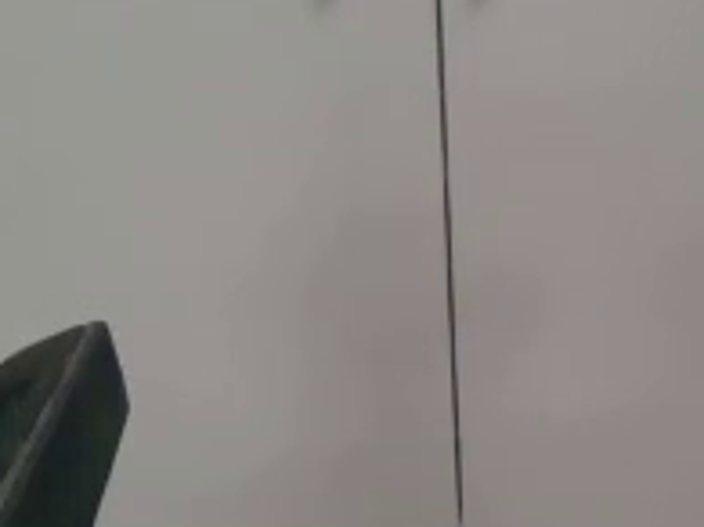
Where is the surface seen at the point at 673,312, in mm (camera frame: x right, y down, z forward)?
(206, 32, 745)

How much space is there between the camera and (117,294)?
768 millimetres

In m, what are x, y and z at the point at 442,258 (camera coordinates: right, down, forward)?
(0.056, -0.002, 0.738)

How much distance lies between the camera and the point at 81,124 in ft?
2.317

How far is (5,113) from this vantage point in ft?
2.315

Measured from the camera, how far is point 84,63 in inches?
27.01

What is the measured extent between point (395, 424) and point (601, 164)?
239 mm

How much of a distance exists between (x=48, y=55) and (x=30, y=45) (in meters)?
0.011

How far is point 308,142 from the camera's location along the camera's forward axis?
2.305 ft

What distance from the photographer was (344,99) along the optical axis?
0.685 meters

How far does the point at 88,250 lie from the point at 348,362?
7.05 inches

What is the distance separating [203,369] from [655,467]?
1.064ft

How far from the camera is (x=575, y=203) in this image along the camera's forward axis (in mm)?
708

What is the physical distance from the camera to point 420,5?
0.652 m

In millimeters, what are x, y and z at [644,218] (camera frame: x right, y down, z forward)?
(177, -27, 710)

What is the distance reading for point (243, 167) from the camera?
714mm

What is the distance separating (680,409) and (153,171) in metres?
0.380
